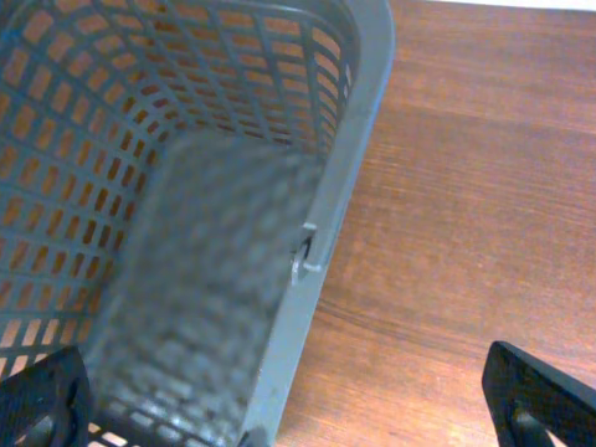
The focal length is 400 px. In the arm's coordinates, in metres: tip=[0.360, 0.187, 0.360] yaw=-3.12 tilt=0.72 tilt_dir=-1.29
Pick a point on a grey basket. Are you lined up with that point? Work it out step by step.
Grey basket: at (153, 123)
Where the gripper would land, going straight down: (356, 331)
Gap right in the picture ≈ -0.232 m
Gap up in the picture ≈ 0.239 m
Picture right, in the arm's axes = (cos(yaw), sin(yaw)) = (cos(-3.12), sin(-3.12)) = (-1.000, -0.022)
Picture up, in the arm's axes = (-sin(yaw), cos(yaw)) = (0.022, -1.000)
Move = gap right × picture right + gap up × picture up = -0.232 × (-1.000, -0.022) + 0.239 × (0.022, -1.000) = (0.237, -0.234) m
New position = tip + move = (0.360, 0.187) + (0.237, -0.234) = (0.597, -0.047) m
Length of the move = √(0.237² + (-0.234)²) = 0.333 m
Lined up (within 0.02 m)? 0.333 ≥ 0.02, so no
